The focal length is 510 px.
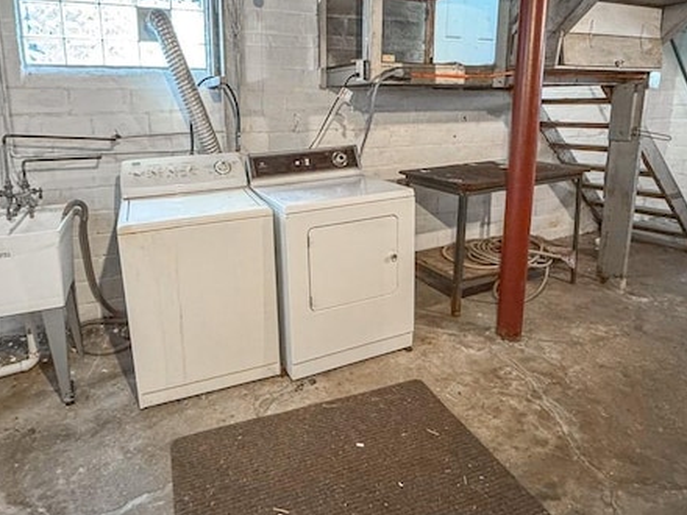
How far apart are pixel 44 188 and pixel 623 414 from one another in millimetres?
2999

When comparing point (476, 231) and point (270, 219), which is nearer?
point (270, 219)

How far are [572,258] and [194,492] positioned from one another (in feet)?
9.23

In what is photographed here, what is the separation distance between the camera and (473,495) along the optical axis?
1767 millimetres

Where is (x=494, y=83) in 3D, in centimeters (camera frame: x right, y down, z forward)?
(91, -105, 296)

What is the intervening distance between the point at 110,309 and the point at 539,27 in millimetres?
2759

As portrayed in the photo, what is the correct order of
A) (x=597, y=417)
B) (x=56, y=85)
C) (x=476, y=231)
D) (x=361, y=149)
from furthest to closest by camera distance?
(x=476, y=231) > (x=361, y=149) > (x=56, y=85) > (x=597, y=417)

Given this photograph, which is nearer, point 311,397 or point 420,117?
point 311,397

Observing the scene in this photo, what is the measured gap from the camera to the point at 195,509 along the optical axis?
5.75 feet

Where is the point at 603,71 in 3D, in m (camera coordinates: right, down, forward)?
(1.62, -1.16, 3.01)

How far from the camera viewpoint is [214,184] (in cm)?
264

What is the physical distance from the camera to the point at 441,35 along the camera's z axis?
3.51 m

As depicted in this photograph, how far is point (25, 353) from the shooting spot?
273 cm

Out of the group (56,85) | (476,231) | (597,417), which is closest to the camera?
(597,417)

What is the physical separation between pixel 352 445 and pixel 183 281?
952 millimetres

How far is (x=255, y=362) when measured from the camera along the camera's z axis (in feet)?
7.94

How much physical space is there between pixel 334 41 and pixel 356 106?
1.41 ft

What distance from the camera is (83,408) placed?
229cm

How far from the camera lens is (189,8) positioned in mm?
2850

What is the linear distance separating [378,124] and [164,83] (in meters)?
1.36

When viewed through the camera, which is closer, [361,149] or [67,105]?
[67,105]

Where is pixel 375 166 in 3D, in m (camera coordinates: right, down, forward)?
(0.23, -0.63, 3.45)

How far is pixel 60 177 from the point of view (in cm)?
273
